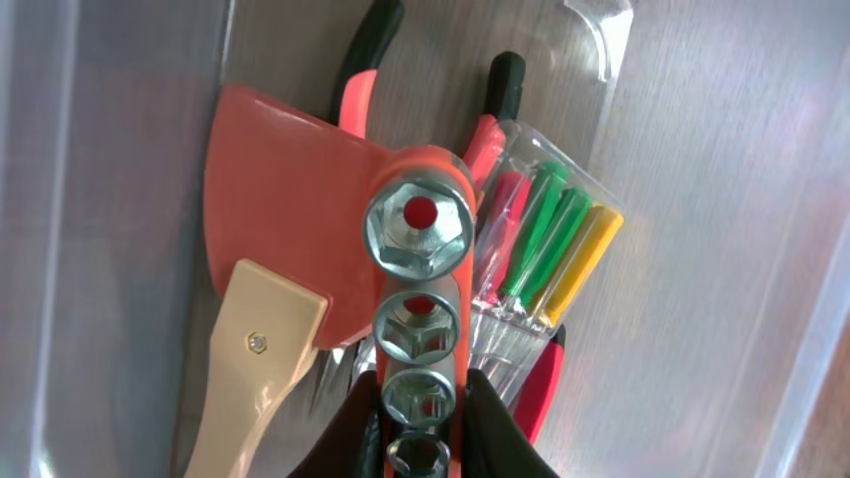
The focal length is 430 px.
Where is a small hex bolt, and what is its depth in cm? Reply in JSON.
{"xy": [258, 345], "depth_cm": 14.4}
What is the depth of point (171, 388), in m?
0.171
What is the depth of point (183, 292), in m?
0.165
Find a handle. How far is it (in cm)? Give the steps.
Position in the image: (272, 311)
Edge pixels: (210, 366), (288, 391)
Apparent span = sqrt((288 - 210)**2 + (391 - 366)**2) = 82 px
Physical span ~ 2.8 cm
Distance = focal length * physical span / apparent span = 430 * 2.8 / 82 = 14.7 cm
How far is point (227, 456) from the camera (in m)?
0.154
